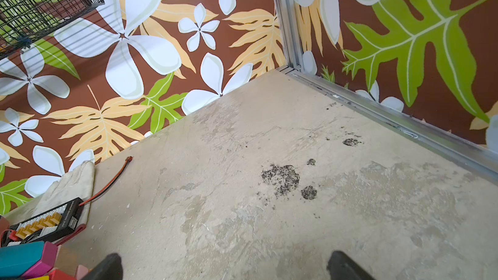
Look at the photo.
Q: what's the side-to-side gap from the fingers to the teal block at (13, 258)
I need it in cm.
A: In the left-right direction, the teal block at (13, 258) is displaced from the claw by 21.5 cm to the left.
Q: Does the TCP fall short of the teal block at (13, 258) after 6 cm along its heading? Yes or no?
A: Yes.
